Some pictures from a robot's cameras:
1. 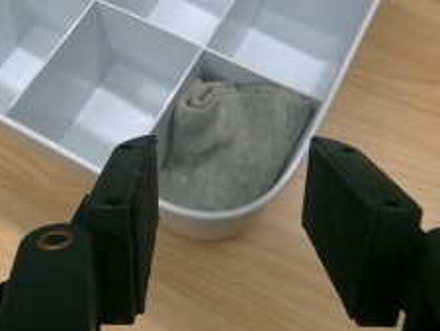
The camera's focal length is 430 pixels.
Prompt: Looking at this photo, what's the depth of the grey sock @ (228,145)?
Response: 20.8cm

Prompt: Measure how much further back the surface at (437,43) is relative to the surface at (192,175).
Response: 5.3cm

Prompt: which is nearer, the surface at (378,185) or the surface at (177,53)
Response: the surface at (378,185)

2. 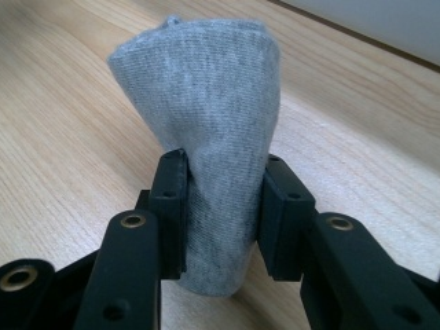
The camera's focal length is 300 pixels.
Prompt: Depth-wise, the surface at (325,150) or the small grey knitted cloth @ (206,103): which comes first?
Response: the small grey knitted cloth @ (206,103)

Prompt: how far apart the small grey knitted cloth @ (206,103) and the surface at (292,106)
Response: 6.8cm

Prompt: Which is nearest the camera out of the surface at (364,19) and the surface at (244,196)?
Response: the surface at (244,196)

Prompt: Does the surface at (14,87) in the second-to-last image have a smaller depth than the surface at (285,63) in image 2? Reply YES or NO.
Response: NO

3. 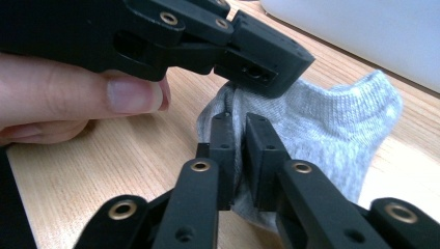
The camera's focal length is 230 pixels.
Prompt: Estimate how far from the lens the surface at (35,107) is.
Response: 7.6cm

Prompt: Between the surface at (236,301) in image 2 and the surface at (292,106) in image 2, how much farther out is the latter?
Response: 3.3cm

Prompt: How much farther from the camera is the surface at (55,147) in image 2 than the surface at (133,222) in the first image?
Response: 6.7cm

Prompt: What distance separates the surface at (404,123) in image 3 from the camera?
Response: 12.5cm

